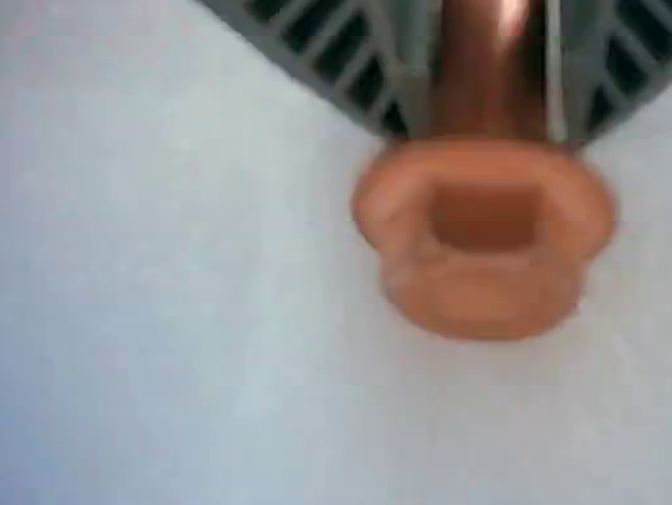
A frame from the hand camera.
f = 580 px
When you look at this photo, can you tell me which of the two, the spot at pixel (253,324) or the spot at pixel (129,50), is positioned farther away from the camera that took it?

The spot at pixel (253,324)

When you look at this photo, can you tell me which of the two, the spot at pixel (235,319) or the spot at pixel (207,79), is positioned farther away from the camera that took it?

The spot at pixel (235,319)

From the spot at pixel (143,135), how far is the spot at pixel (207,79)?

~0.6 in

